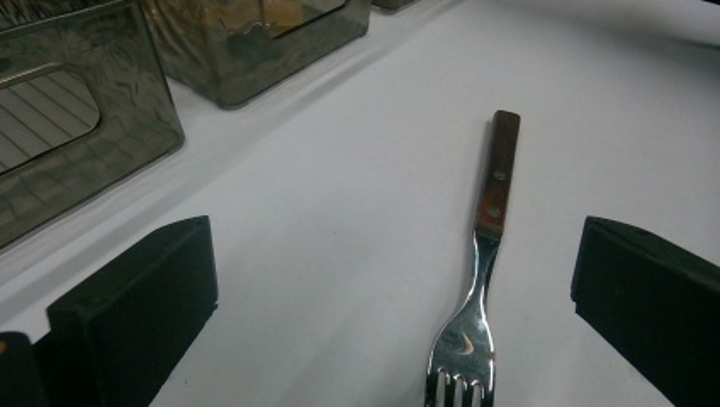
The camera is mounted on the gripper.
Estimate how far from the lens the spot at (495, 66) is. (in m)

0.286

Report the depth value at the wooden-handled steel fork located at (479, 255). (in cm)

16.4

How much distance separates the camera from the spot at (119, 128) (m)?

0.164

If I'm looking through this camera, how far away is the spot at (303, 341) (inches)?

5.5

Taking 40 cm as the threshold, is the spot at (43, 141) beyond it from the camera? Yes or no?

No.

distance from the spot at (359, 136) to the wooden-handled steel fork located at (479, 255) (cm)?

9.8

